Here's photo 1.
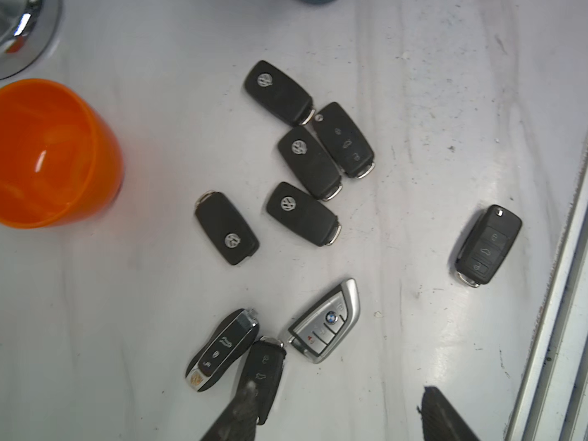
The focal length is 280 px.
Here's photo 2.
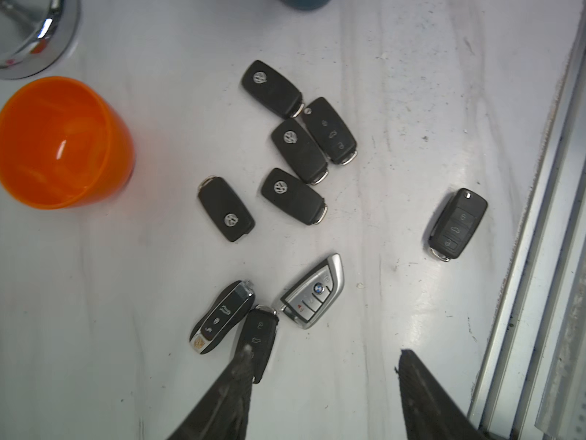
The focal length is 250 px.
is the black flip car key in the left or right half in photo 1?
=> Right
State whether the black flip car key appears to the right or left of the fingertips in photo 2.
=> Right
